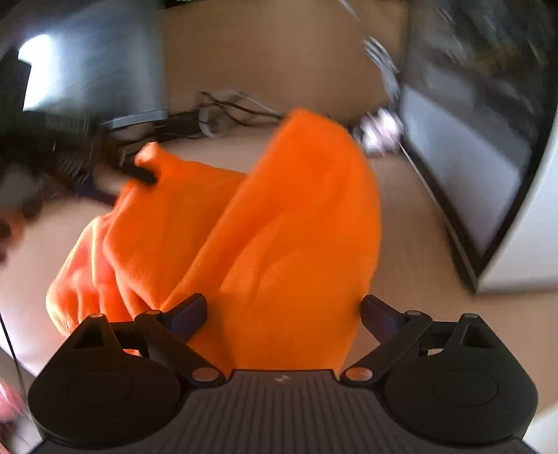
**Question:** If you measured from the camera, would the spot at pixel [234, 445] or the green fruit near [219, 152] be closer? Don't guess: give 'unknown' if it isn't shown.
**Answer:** unknown

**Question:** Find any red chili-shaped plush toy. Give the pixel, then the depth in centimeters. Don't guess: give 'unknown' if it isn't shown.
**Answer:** unknown

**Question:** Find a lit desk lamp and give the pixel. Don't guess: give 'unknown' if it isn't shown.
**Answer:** unknown

**Question:** Where in the image can you see a dark monitor? Don't guess: give 'unknown' if it isn't shown.
**Answer:** [470, 147]

